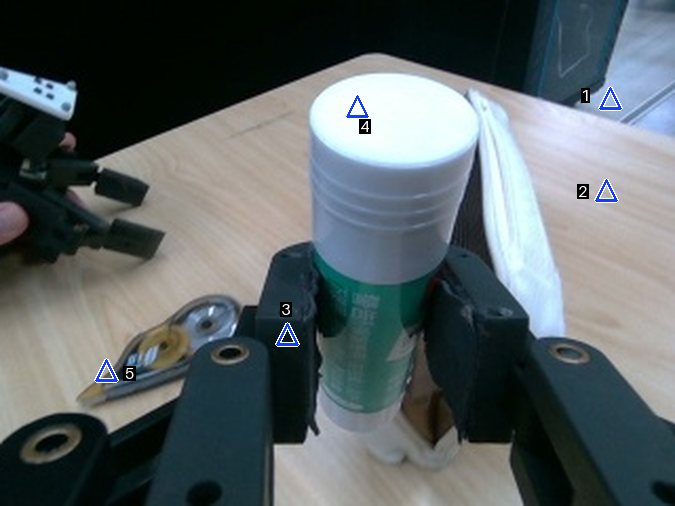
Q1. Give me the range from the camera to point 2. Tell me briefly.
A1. Its depth is about 36.7 cm.

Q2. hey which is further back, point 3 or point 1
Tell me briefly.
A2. Looks like point 1.

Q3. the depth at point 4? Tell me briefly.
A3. Roughly 7.5 cm from the viewpoint.

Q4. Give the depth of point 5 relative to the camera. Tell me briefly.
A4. Around 27.8 cm.

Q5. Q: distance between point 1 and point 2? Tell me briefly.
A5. I'd say 181.7 cm.

